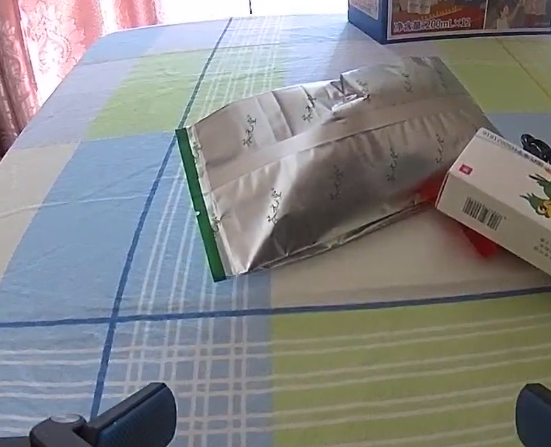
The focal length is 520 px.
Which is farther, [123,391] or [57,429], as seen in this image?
[123,391]

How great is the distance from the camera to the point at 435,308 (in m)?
0.217

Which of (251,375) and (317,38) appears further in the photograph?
(317,38)

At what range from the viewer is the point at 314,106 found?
24.9 cm

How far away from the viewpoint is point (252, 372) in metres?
0.201

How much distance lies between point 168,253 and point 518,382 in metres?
0.174

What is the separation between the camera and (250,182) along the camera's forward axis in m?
0.244

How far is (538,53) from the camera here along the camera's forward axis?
1.493 ft

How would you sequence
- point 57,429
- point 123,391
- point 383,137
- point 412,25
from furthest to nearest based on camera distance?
point 412,25 > point 383,137 > point 123,391 > point 57,429

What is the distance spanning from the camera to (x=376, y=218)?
0.253m

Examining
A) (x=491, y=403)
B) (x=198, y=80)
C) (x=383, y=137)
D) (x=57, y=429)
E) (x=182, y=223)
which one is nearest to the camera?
(x=57, y=429)

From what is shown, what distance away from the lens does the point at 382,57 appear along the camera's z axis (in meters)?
0.452

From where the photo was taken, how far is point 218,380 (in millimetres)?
199

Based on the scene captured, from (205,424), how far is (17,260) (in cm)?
15.3

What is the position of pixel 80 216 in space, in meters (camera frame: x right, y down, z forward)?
(-0.115, -0.006, 0.292)

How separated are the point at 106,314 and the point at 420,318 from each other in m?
0.141

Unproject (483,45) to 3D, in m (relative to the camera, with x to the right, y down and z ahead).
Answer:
(0.202, -0.182, 0.473)

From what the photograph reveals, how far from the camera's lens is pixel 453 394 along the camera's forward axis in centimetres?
18.2

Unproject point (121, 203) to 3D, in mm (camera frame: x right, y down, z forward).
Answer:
(-91, -12, 299)

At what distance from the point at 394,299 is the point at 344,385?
1.99 inches

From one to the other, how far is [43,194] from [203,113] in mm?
132

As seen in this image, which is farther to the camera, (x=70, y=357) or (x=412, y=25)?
(x=412, y=25)

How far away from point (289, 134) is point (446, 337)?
118 millimetres
